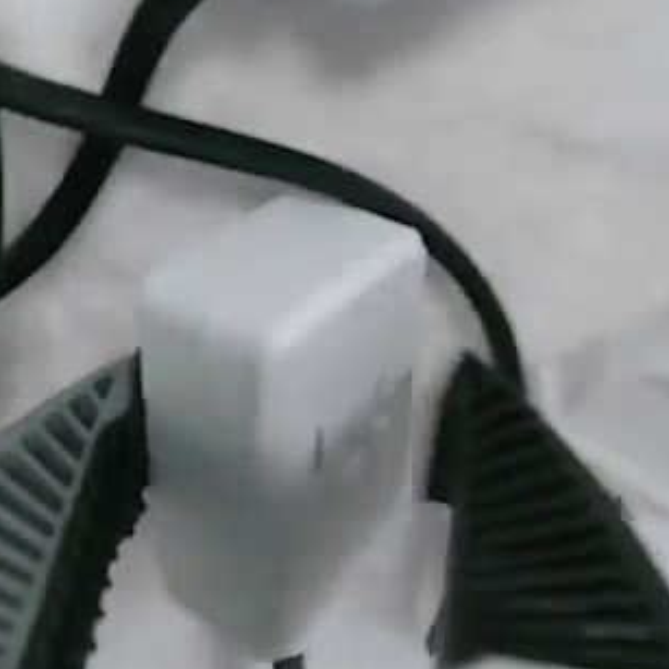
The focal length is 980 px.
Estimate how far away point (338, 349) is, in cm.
10.2
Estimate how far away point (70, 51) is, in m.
0.119
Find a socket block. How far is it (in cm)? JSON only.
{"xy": [266, 327], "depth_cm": 9.6}
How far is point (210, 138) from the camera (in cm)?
11.7
